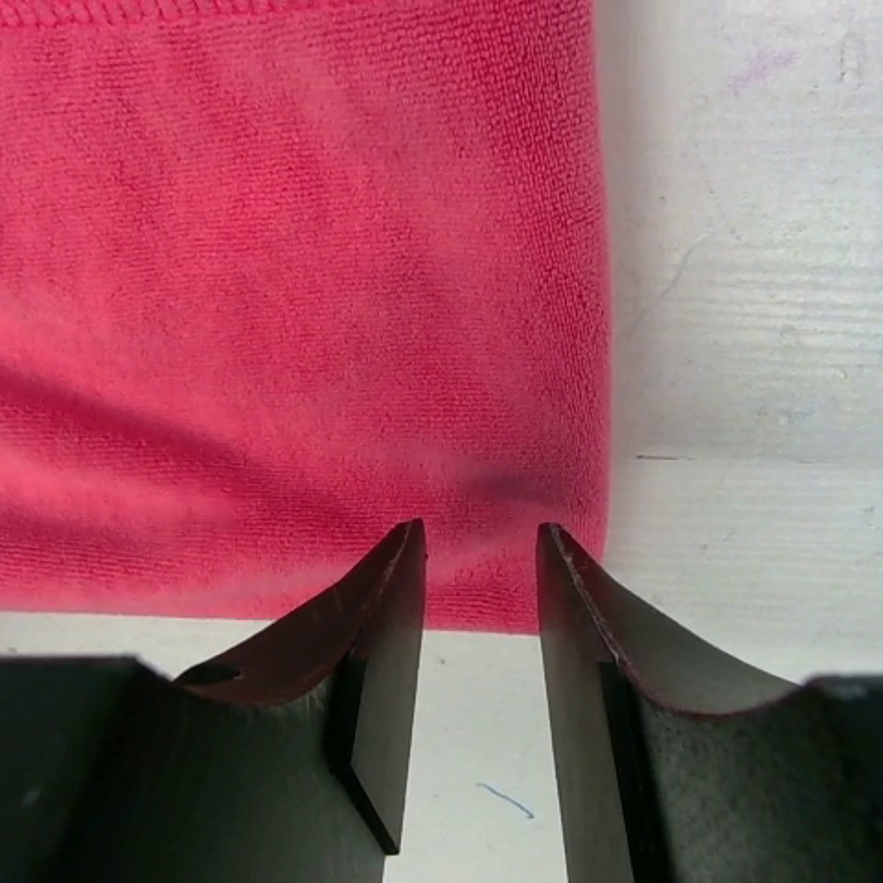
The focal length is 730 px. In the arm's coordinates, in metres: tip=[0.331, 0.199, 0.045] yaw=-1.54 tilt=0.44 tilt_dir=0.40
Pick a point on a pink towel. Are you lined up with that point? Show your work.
Pink towel: at (243, 271)
Going straight down, the gripper lands at: (498, 482)
Gap right in the picture ≈ -0.056 m
Gap up in the picture ≈ 0.049 m
Picture right, in the arm's axes = (cos(yaw), sin(yaw)) = (cos(-1.54), sin(-1.54)) = (0.031, -1.000)
Picture up, in the arm's axes = (-sin(yaw), cos(yaw)) = (1.000, 0.031)
Move = gap right · picture right + gap up · picture up = -0.056 · (0.031, -1.000) + 0.049 · (1.000, 0.031) = (0.047, 0.058) m
Target = tip + move = (0.331, 0.199) + (0.047, 0.058) = (0.378, 0.257) m
Length of the move = √(0.047² + 0.058²) = 0.075 m
Lined up (within 0.02 m)? 0.075 ≥ 0.02, so no
